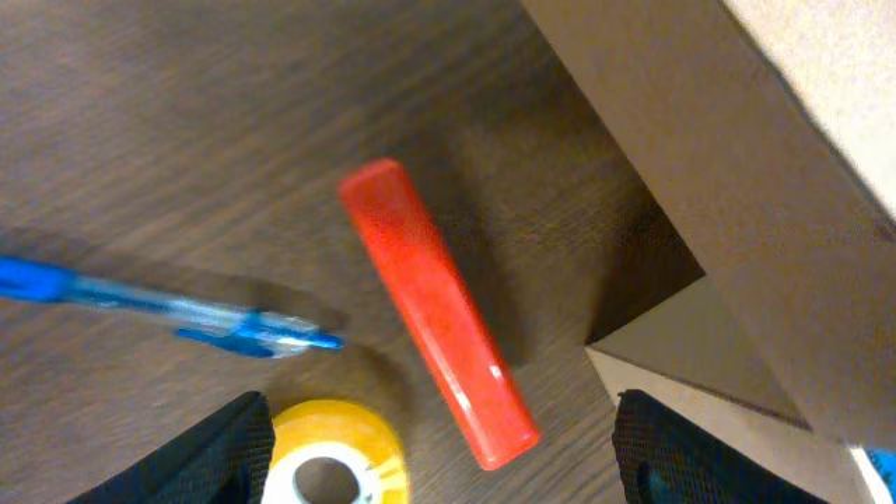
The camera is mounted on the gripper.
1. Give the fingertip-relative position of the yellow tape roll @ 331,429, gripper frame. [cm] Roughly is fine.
4cm to the left, then 4cm down, then 4cm forward.
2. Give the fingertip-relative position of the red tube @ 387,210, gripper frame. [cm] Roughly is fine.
2cm to the left, then 3cm up, then 5cm forward.
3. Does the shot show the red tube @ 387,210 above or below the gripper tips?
Above.
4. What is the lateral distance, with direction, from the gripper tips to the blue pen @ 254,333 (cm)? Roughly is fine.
6cm to the left.
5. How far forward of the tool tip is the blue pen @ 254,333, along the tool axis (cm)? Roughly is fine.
About 5cm.
